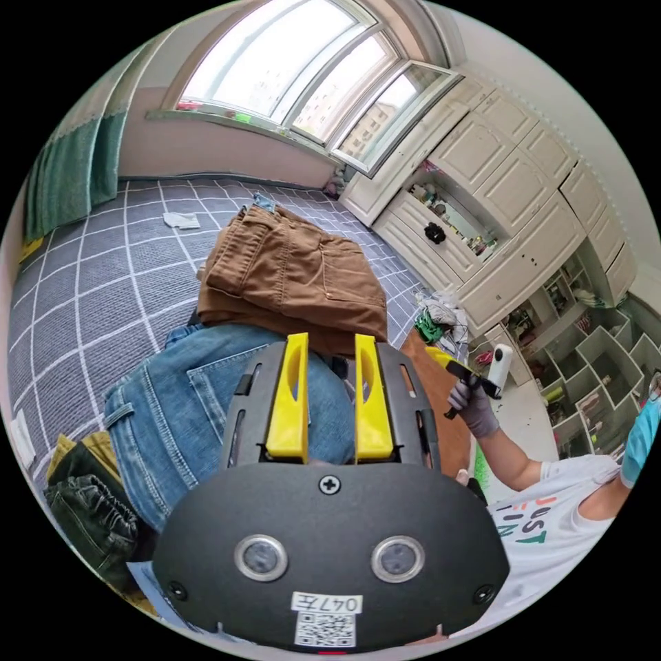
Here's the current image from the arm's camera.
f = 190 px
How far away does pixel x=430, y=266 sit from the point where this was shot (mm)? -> 2268mm
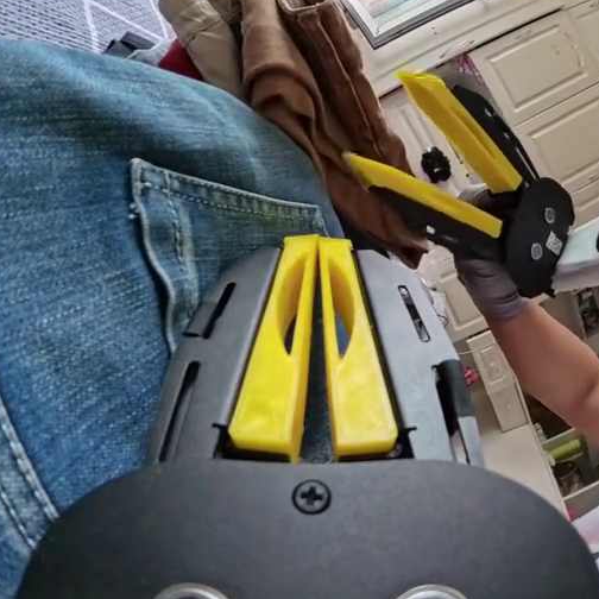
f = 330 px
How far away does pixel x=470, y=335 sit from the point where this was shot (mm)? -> 2615mm
